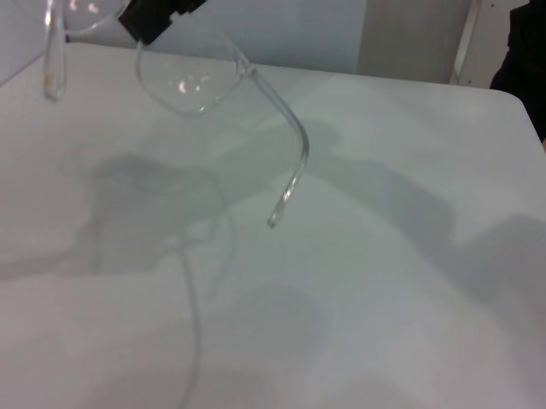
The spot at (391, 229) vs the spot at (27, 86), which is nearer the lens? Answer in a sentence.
For the spot at (391, 229) versus the spot at (27, 86), closer to the camera is the spot at (391, 229).
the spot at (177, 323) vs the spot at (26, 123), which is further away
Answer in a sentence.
In terms of distance to the camera, between the spot at (177, 323) and the spot at (26, 123) the larger belongs to the spot at (26, 123).
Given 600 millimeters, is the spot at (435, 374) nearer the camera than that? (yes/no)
yes
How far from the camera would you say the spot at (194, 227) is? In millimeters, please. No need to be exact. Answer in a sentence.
From the viewpoint of this photo, the spot at (194, 227) is 398 millimeters away.
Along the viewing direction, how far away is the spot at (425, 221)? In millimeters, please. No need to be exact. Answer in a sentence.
Looking through the camera, the spot at (425, 221) is about 431 millimeters away.
